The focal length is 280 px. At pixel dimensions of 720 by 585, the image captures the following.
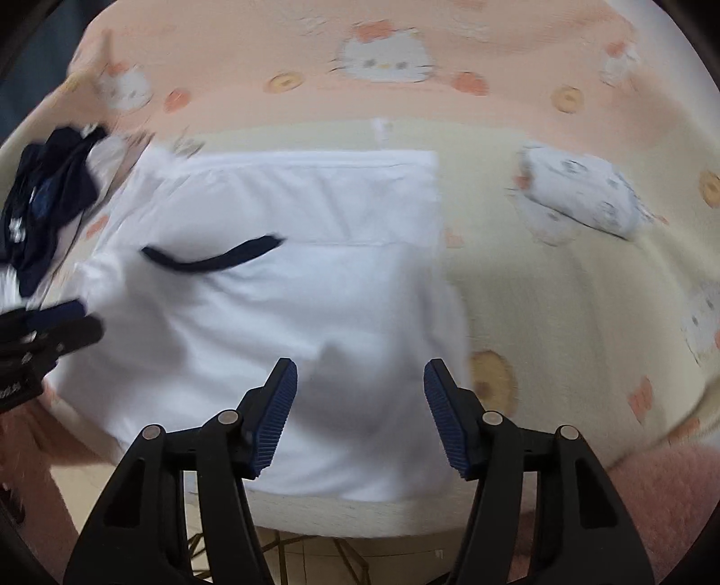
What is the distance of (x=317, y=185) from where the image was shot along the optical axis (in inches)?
9.16

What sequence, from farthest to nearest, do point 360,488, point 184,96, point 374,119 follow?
point 184,96 → point 374,119 → point 360,488

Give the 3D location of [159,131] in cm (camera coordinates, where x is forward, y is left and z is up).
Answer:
(32.1, 35.3, 29.3)

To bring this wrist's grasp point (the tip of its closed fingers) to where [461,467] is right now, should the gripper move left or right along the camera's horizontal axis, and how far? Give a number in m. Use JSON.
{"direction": "right", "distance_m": 0.028}

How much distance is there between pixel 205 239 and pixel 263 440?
19.1cm

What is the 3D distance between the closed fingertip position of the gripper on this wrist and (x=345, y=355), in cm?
3.6

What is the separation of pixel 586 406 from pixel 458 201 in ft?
0.668

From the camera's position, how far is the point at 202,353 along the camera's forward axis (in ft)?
0.525

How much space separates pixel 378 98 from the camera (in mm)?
325

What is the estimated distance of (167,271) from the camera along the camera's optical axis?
7.48 inches

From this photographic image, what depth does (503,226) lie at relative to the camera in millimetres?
215

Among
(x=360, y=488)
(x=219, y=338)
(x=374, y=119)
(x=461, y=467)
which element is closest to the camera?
(x=461, y=467)

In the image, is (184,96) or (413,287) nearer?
(413,287)

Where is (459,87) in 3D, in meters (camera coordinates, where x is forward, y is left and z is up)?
(0.355, -0.173, 0.366)

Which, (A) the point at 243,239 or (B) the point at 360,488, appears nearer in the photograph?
(B) the point at 360,488

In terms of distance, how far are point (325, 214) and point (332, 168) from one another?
0.064m

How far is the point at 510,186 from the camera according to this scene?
242 millimetres

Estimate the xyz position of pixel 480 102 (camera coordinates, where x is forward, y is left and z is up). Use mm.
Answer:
(337, -198, 321)

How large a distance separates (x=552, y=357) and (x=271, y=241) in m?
0.227

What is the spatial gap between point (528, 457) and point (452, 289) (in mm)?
136

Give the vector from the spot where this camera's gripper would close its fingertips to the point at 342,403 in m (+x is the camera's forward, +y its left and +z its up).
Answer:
(0.021, 0.011, -0.024)

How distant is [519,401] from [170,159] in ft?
1.492

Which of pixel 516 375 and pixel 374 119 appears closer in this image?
pixel 516 375

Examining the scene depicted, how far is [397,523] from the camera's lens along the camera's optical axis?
0.382ft

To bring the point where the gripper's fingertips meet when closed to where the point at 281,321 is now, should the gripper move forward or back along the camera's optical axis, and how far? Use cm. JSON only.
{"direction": "forward", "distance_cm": 4.3}

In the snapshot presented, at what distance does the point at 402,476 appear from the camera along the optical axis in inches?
5.12

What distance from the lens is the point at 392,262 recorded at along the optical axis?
19.4cm
